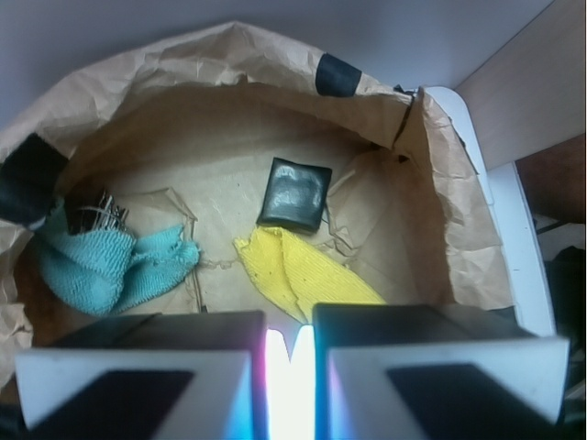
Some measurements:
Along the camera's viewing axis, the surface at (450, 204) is 12.3 centimeters out.
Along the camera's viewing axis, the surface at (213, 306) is 20.9 centimeters out.
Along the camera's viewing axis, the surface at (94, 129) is 12.6 centimeters out.
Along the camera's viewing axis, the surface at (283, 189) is 20.1 centimeters out.
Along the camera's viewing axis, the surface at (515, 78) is 19.0 centimeters out.
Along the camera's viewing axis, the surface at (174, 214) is 21.2 centimeters out.
